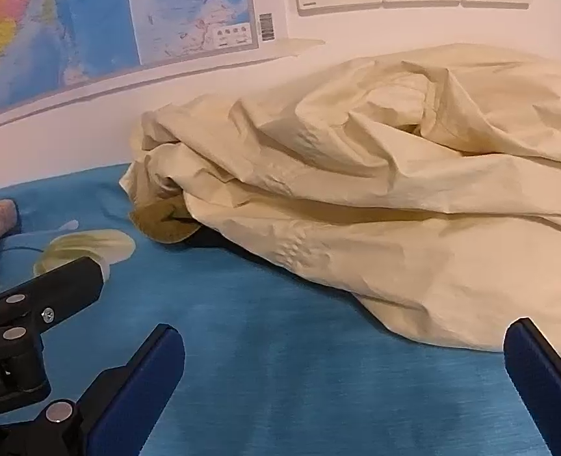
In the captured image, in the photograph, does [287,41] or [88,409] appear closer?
[88,409]

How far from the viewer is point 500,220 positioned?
20.0cm

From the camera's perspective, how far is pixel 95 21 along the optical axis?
14.58 inches

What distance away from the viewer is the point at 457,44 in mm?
337

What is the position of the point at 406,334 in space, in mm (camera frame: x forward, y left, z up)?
(225, -74, -64)

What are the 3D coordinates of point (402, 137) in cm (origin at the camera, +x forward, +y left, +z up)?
(20.6, -6.5, 4.9)

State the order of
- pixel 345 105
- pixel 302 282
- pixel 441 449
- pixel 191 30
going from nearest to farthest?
pixel 441 449 → pixel 345 105 → pixel 302 282 → pixel 191 30

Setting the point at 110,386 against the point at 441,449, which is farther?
the point at 441,449

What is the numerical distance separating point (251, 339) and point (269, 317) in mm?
22

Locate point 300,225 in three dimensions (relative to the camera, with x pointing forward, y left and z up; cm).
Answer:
(24.5, -1.2, 0.2)

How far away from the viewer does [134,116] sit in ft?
1.429

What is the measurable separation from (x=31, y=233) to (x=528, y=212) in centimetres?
52.7

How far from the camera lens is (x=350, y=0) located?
1.125 ft

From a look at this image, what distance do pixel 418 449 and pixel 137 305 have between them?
243 millimetres

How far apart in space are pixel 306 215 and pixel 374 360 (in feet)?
0.329

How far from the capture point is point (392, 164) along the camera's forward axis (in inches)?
7.88

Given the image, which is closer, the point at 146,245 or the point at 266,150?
the point at 266,150

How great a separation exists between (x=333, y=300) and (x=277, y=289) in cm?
4.6

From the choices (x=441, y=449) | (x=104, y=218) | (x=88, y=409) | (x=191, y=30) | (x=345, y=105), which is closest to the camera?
(x=88, y=409)

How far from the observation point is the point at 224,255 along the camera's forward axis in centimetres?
34.3

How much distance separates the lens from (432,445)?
0.178m

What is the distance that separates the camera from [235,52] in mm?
387

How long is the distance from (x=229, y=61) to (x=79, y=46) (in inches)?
7.31
